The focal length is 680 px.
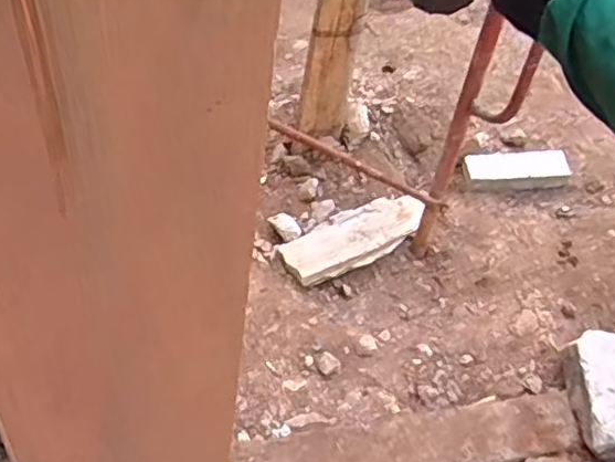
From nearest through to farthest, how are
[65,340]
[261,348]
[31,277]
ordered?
[31,277]
[65,340]
[261,348]

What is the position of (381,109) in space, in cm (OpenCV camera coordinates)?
(23.5, -38.8, 216.5)

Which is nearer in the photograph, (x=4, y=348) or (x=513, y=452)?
(x=4, y=348)

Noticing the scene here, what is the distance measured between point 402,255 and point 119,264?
1.368 meters

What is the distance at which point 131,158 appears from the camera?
57.3cm

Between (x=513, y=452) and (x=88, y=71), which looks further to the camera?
(x=513, y=452)

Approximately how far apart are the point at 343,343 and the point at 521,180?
773mm

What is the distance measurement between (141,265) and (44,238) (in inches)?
4.26

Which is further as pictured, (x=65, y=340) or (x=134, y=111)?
(x=65, y=340)

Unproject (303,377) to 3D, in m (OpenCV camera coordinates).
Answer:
(-0.013, 0.364, 1.723)

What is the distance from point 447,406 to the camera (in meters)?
1.700

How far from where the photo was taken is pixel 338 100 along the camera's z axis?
2.061m

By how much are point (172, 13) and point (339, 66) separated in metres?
1.515

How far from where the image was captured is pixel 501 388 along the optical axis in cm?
176.1

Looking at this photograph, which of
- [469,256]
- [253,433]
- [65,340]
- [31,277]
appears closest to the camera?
[31,277]

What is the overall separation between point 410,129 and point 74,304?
1652 mm

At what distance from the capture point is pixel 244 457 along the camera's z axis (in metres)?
1.524

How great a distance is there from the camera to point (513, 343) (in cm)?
182.4

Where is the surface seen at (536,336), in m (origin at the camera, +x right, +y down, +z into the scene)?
(0.599, 0.275, 1.841)

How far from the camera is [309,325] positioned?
1825 mm

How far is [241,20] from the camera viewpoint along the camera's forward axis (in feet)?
1.605

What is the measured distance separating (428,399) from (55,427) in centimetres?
105.6

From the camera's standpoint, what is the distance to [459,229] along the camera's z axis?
1984mm
